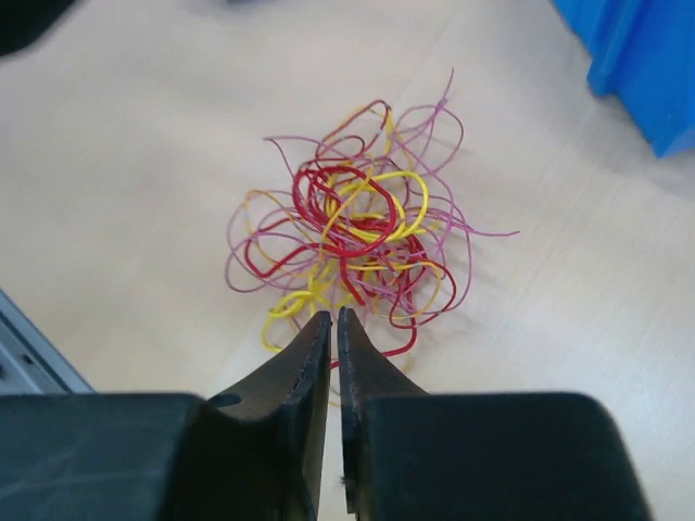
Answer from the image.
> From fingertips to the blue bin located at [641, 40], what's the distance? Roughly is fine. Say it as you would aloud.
Twenty-one centimetres
